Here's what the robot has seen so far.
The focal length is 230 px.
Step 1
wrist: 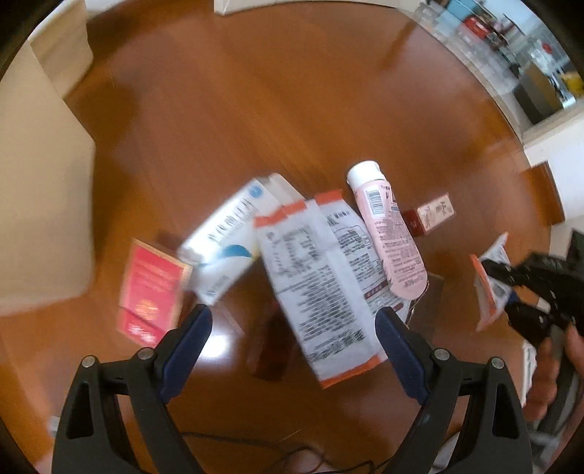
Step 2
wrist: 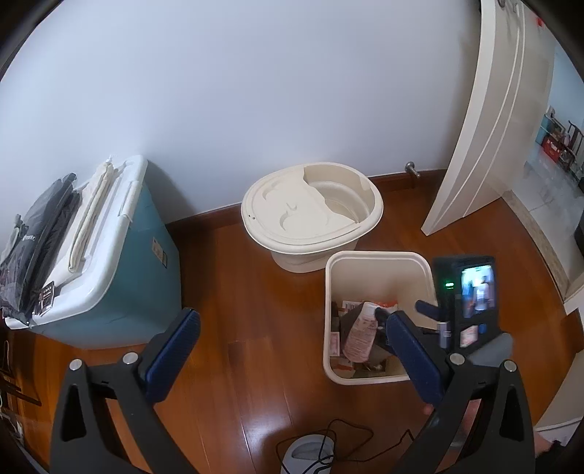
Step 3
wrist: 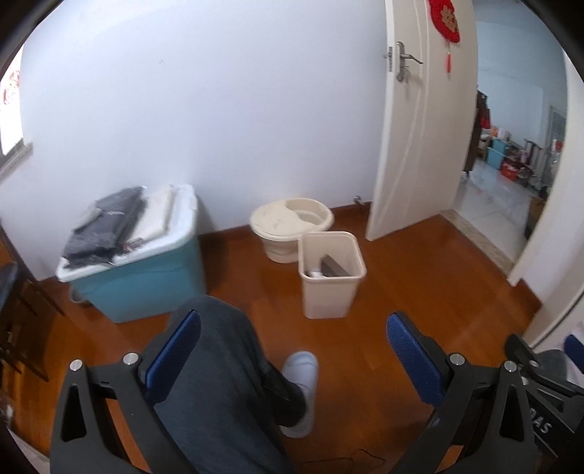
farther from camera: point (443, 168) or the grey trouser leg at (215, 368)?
It's point (443, 168).

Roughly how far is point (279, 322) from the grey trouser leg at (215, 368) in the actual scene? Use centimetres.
It's about 66.4 cm.

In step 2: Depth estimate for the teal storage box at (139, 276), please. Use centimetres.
Roughly 42.7 cm from the viewpoint.

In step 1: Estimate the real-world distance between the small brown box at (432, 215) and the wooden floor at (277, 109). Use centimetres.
Looks like 21.4 cm.

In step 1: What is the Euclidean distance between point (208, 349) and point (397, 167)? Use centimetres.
I get 28.4 cm.

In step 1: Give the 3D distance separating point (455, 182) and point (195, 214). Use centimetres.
Just about 34.7 cm.

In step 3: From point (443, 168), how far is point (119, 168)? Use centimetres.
approx 187.6 cm

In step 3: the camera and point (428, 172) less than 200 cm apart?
Yes

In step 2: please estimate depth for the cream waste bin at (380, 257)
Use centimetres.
Approximately 42.5 cm.

